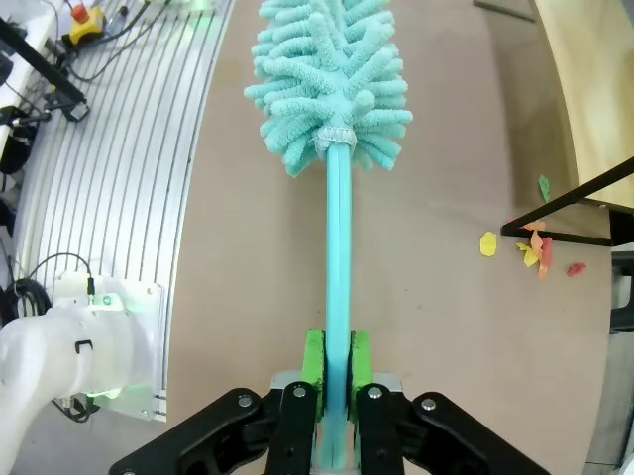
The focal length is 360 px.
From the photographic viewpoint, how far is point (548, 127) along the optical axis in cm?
36.9

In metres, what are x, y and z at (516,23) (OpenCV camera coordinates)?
(0.308, -0.329, 0.396)

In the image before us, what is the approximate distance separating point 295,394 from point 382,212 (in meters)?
0.31

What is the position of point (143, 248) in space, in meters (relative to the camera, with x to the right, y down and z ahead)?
(-0.285, 0.004, 0.585)

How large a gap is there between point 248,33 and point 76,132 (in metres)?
0.46

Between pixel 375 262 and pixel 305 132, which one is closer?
pixel 305 132

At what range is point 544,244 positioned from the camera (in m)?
0.35

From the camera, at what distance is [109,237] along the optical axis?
0.60 m

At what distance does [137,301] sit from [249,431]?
1.788ft

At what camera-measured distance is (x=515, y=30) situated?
39.4cm

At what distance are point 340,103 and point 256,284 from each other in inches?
11.95

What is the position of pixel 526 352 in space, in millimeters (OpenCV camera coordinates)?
(243, 118, 339)

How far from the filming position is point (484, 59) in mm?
398

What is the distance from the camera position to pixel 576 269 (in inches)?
13.26

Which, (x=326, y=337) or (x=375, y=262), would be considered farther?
(x=375, y=262)

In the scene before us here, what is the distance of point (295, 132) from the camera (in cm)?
14.5

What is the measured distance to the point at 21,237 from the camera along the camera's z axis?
23.03 inches

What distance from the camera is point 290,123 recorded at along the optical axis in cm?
14.4

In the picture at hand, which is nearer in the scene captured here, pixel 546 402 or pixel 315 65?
pixel 315 65

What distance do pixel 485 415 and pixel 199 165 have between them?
1.517 ft

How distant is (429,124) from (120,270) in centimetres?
54.8
